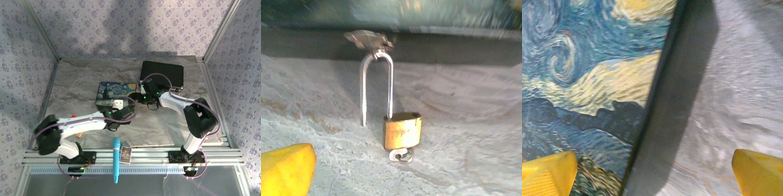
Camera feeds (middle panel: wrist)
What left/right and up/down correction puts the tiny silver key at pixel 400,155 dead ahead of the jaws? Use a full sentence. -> The alignment correction needed for the tiny silver key at pixel 400,155 in the end effector's frame is 0.014 metres to the left and 0.066 metres down.
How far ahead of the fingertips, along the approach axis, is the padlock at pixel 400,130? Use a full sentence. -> To be level with the padlock at pixel 400,130, the gripper must still advance 0.057 metres.
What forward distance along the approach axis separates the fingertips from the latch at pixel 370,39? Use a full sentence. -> Ignoring sideways offset, the latch at pixel 370,39 is ahead of the fingertips along the gripper's axis by 0.042 metres.
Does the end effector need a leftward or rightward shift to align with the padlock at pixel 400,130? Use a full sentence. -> With the gripper as reference, the padlock at pixel 400,130 sits to the left.
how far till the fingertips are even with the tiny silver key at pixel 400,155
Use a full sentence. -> To be level with the tiny silver key at pixel 400,155, the gripper must still advance 0.062 metres.
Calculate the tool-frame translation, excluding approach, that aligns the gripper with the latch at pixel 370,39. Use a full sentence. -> You point straight at the latch at pixel 370,39 after moving 0.026 metres to the left and 0.041 metres up.
